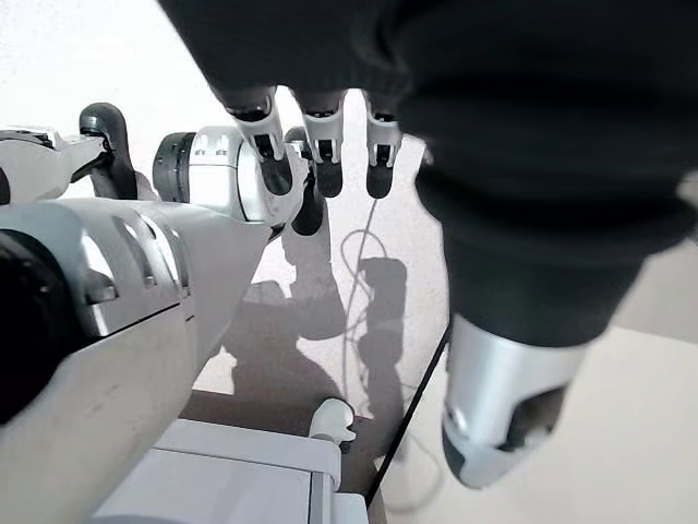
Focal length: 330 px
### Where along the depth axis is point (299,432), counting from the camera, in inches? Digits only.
32.3

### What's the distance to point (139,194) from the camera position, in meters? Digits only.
0.629

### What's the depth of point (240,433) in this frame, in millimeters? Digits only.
706

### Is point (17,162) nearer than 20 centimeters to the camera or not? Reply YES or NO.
NO

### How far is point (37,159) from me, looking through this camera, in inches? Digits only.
15.2

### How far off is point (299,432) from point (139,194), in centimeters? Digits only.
62.1

